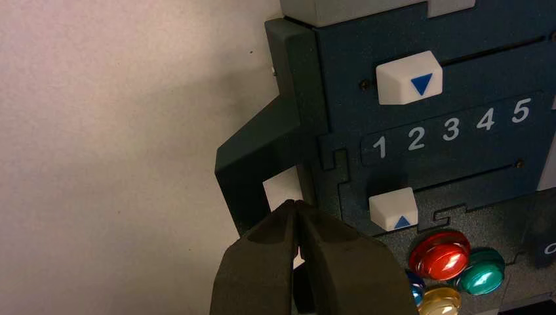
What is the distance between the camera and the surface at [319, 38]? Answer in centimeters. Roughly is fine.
9
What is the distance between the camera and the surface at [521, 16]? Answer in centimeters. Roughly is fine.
9
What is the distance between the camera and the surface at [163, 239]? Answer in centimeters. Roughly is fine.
24
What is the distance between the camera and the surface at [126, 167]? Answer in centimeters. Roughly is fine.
20
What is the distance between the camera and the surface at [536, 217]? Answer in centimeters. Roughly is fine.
15
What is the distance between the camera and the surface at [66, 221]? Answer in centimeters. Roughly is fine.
21
